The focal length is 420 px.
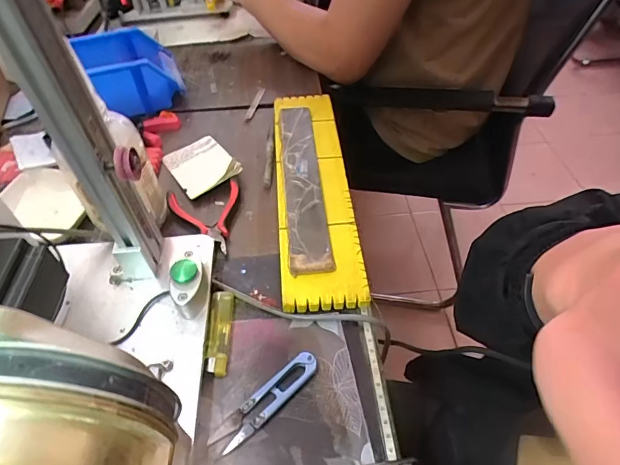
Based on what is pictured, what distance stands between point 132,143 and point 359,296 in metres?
0.253

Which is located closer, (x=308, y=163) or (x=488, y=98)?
(x=308, y=163)

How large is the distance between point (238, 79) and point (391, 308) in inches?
28.35

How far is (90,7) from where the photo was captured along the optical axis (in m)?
0.739

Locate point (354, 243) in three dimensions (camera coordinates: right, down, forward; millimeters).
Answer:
(46, 12, 428)

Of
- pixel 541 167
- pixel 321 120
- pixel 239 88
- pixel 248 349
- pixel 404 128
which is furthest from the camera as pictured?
pixel 541 167

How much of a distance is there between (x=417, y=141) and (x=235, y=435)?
2.000 ft

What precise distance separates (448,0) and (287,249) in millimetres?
419

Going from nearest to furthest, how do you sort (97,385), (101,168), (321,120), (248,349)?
(97,385) < (101,168) < (248,349) < (321,120)

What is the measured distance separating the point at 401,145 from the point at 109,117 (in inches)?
21.29

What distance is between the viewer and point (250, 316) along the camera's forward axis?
0.390 metres

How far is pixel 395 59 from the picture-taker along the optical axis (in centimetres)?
67.0

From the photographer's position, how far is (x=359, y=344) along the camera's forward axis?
380 mm

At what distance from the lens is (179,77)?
591mm

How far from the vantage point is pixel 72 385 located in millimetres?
154

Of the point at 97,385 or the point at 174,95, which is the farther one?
the point at 174,95

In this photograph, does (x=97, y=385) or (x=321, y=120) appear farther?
(x=321, y=120)

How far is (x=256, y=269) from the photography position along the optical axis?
1.393ft

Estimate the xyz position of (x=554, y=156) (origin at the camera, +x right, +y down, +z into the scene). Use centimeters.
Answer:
(82.3, -25.7, 142.4)

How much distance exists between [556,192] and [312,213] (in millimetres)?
1321

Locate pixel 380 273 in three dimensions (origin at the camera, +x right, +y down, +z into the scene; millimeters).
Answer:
(264, 152, 1580)

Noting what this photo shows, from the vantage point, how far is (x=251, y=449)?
316 millimetres

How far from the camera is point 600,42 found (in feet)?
4.776
